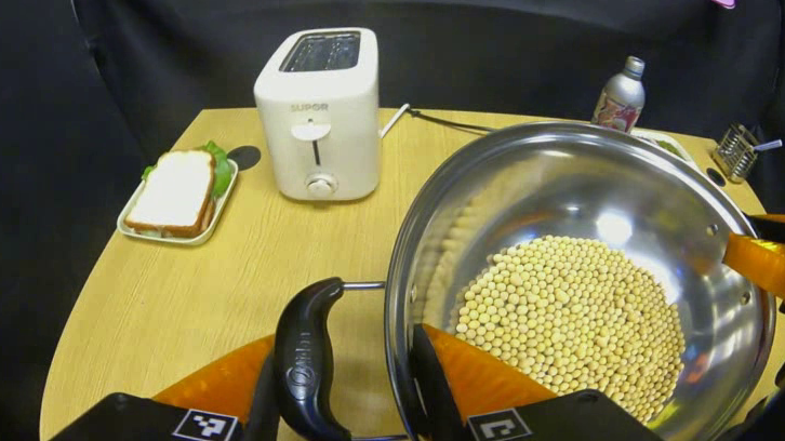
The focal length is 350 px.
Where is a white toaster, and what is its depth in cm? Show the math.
Pixel: (319, 117)
Endpoints: (260, 119), (377, 113)
Size in the image = √((377 − 260)² + (119 − 113)²) = 117 px
Actual size ≈ 11.0 cm
Distance = focal length × actual size / size in the image = 350 × 11.0 / 117 = 32.9 cm
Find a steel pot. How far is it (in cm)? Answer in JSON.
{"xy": [594, 192], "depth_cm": 20.2}
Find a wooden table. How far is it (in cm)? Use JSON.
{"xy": [160, 310], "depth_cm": 28.0}
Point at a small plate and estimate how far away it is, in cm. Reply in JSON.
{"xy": [203, 234], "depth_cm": 33.1}
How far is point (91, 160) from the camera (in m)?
0.529
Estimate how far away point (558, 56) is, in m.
0.555
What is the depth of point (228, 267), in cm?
32.3
